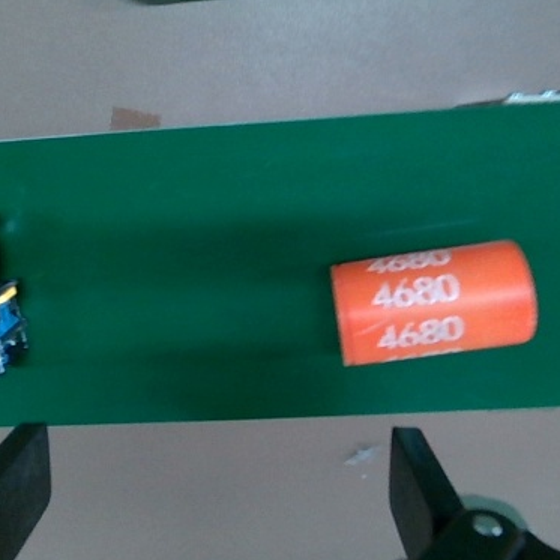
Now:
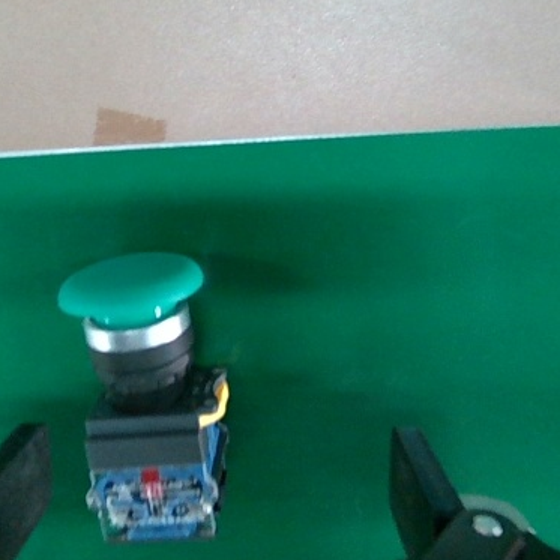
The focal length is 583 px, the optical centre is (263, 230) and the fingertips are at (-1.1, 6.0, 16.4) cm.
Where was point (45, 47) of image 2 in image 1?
[75, 65]
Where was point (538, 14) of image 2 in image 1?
[412, 38]
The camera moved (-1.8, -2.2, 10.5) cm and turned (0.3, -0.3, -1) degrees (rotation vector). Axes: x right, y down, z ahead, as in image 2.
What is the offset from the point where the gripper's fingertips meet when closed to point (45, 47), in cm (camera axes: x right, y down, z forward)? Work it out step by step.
Same point in image 1: (75, 65)
Lens distortion: small
With the camera's turn undone = (75, 65) rotated by (-0.3, 0.3, 1) degrees = (82, 65)
Shift in x = 82 − 45 = 37 px
Pixels from centre = 82 − 263 = -181 px
Depth = (focal length × move right − pixels from centre × move ahead) ÷ shift = (583 × (-1.8) − (-181) × 10.5) ÷ 37 = (-1049.4 − (-1900.5)) ÷ 37 = 851.1 ÷ 37 = 23.0 cm
Right of the camera = (x − centre x) × depth ÷ focal length = (45 − 263) × 23.0 ÷ 583 = -8.6 cm
Down from the camera = (y − centre y) × depth ÷ focal length = (47 − 230) × 23.0 ÷ 583 = -7.2 cm
From the fingertips = (right, down, depth) − fingertips = (-8.6, -7.2, 23.0) − (-1.1, 6.0, 16.4) = (-7.5, -13.2, 6.6) cm
Between the fingers? no
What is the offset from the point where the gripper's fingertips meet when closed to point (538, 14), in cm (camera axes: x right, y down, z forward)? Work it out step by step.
Same point in image 1: (412, 38)
Lens distortion: small
With the camera's turn undone = (412, 38) rotated by (-0.3, 0.3, 1) degrees = (418, 44)
Shift in x = 418 − 538 = -120 px
Pixels from centre = 418 − 263 = 155 px
Depth = (focal length × move right − pixels from centre × move ahead) ÷ shift = (583 × (-1.8) − 155 × 10.5) ÷ (-120) = (-1049.4 − 1627.5) ÷ (-120) = -2676.9 ÷ (-120) = 22.3 cm
Right of the camera ≈ 10.6 cm
Down from the camera ≈ -8.4 cm
From the fingertips = (right, down, depth) − fingertips = (10.6, -8.4, 22.3) − (-1.1, 6.0, 16.4) = (11.7, -14.4, 5.9) cm
Between the fingers? no
